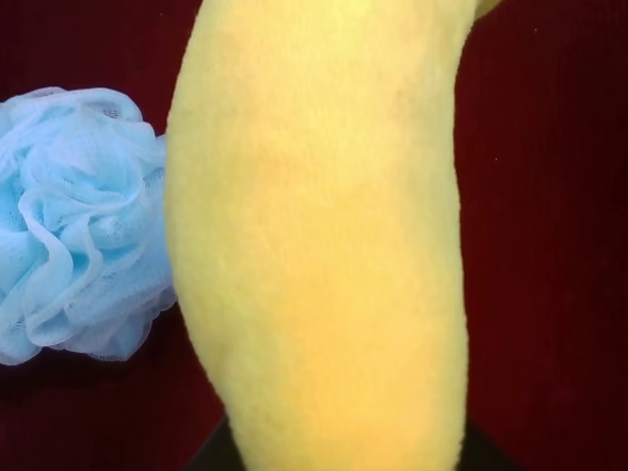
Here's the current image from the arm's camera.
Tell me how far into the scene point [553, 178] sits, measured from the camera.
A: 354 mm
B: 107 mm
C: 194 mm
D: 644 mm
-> A
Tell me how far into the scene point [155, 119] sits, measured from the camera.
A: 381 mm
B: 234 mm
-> A
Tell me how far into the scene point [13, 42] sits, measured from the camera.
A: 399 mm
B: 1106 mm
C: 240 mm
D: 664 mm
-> A
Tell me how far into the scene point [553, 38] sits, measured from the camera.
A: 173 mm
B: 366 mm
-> B
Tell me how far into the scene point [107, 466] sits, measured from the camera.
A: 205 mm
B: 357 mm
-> B
